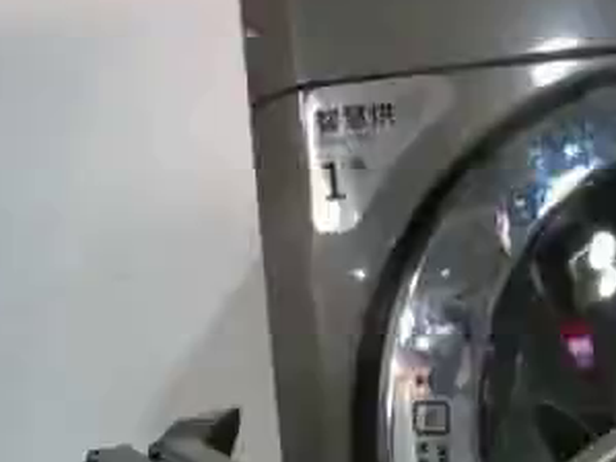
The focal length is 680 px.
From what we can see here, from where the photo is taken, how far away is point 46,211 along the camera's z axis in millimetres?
1354

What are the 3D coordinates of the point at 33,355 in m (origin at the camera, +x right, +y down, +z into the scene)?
(-0.500, 0.231, 1.285)

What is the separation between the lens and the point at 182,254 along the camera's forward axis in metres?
1.30

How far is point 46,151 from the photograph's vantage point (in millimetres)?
1387

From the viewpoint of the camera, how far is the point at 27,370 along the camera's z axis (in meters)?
1.28

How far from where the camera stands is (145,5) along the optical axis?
1445 millimetres

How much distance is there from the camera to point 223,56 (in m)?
1.40

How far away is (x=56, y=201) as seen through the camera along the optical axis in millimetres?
1358

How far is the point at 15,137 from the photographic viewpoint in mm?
1402

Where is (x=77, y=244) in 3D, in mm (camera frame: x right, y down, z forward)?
(-433, 27, 1330)

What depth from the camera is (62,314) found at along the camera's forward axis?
1299 mm

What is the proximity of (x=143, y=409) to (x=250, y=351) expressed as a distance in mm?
217

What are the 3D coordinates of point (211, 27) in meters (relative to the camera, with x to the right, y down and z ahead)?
(-0.192, -0.410, 1.417)
